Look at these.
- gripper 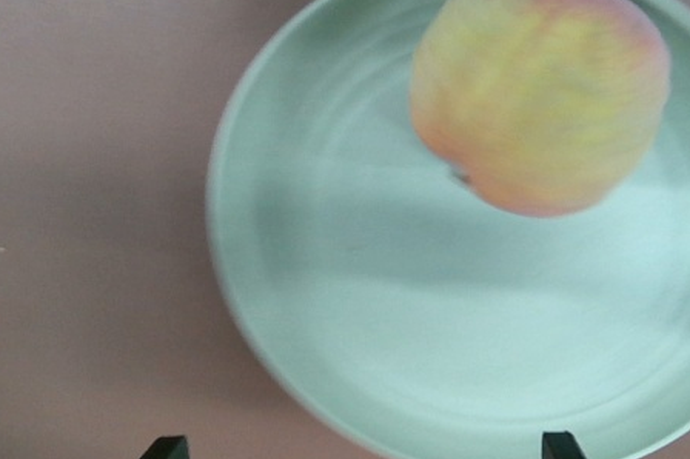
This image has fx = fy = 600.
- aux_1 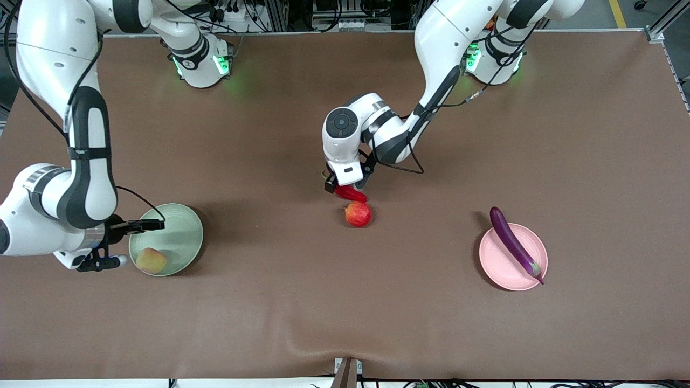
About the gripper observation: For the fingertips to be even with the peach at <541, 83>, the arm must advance 1.0 inches.
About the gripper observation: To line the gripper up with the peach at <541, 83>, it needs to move 2.0 inches right.
